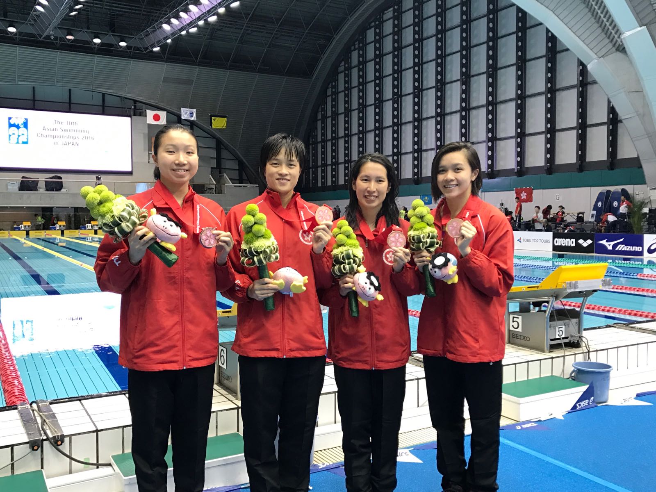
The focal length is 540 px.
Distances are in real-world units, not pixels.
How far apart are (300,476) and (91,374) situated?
350 cm

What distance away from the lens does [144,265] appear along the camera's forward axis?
6.88 feet

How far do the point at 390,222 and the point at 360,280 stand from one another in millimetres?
369

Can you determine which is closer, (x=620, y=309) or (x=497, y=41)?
(x=620, y=309)

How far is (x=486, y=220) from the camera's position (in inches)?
95.5

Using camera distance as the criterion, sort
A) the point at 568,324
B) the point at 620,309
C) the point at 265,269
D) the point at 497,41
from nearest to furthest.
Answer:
the point at 265,269 < the point at 568,324 < the point at 620,309 < the point at 497,41

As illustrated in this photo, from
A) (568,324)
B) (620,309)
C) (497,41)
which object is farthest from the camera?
(497,41)

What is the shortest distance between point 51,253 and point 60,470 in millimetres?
15922

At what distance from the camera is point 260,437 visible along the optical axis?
86.7 inches

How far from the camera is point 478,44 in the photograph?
21.0 m

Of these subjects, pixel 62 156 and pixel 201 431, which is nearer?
pixel 201 431

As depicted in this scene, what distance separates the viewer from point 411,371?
3.96 meters

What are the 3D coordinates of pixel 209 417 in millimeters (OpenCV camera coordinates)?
(-480, 692, 2201)

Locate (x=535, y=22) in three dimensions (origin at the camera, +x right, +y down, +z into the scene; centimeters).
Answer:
(709, -765, 1861)

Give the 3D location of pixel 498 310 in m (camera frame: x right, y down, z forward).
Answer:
(0.76, 0.29, 2.44)

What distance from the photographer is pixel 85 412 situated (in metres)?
3.10

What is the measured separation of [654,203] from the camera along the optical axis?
1508 cm

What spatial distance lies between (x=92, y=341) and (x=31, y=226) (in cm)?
2687

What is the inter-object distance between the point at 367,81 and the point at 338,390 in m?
26.3

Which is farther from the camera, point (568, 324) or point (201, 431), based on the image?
point (568, 324)

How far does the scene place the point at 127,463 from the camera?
2709mm

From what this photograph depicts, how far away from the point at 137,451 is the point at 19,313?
6.60m

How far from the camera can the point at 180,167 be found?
2.14 m
